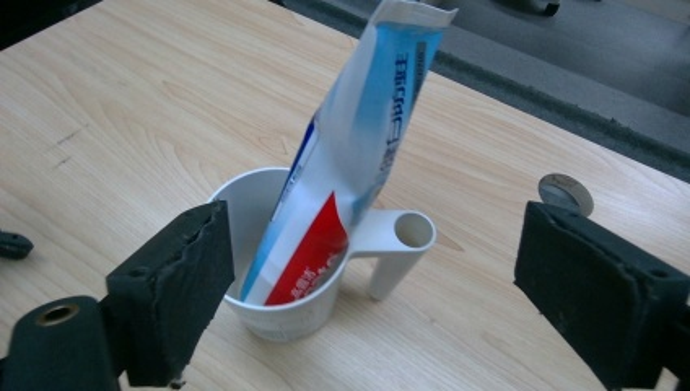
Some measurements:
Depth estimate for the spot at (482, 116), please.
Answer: Maybe 36.5 centimetres.
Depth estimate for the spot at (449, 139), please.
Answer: Maybe 34.5 centimetres.
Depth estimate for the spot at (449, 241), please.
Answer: Maybe 28.4 centimetres.
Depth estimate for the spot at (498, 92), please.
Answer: Maybe 134.3 centimetres.
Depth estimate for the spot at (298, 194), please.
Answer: Maybe 15.7 centimetres.
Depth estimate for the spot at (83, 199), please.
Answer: Maybe 27.6 centimetres.
